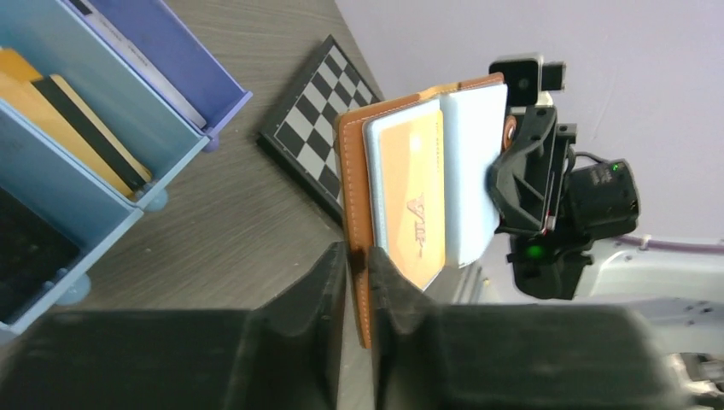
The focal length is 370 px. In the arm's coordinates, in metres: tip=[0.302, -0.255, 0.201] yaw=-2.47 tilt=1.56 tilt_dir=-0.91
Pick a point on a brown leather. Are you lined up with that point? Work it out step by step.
Brown leather: at (350, 121)
Going straight down, the gripper lands at: (142, 348)
Offset right in the image ≈ -0.034 m (measured parallel to the ground, though from here the point appears right of the landing spot)
Offset up in the image ≈ 0.027 m
Image right, in the arm's axes = (cos(yaw), sin(yaw)) = (cos(-2.47), sin(-2.47)) = (-0.783, -0.622)
Image up, in the arm's axes = (-sin(yaw), cos(yaw)) = (0.622, -0.783)
Move = offset right × image right + offset up × image up = -0.034 × (-0.783, -0.622) + 0.027 × (0.622, -0.783) = (0.043, 0.000) m
Goal = tip + move = (0.302, -0.255) + (0.043, 0.000) = (0.345, -0.255) m
Length of the move = √(0.043² + 0.000²) = 0.043 m
Lined up (within 0.02 m)? 0.043 ≥ 0.02, so no
